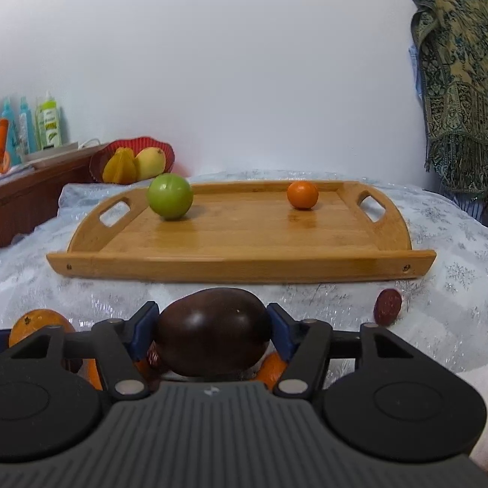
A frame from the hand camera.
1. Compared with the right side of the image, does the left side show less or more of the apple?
more
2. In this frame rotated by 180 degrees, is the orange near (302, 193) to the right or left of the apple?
left
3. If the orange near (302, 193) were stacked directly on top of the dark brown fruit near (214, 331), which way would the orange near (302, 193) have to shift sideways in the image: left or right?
left
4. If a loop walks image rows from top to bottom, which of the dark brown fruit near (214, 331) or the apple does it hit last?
the dark brown fruit
